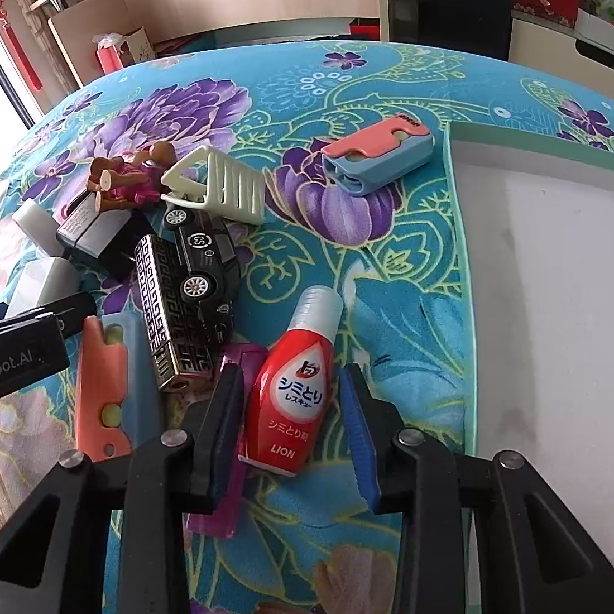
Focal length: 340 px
If the camera rolled a full turn around its lens axis, which side of the image would the patterned bar be on, right or left? -> left
Suppose a toy car drives from the patterned bar straight to the photo's right side. Does it have to cross the middle of the photo? -> yes
Should a rope on the black toy car be pulled rightwards to centre it in the frame? -> yes
Suppose the image is rotated 180 degrees. Which of the coral-blue cutter or the red stain-remover bottle at 289,399 would end up nearer the bottom edge? -> the coral-blue cutter
In a Cartesian frame with y pointing up over the image, would subtracting the y of the cream clip from the y of the patterned bar give a positive or negative number? -> negative
Which vertical line of a 3x3 composition grid lies closer to the black toy car: left or right? -> left
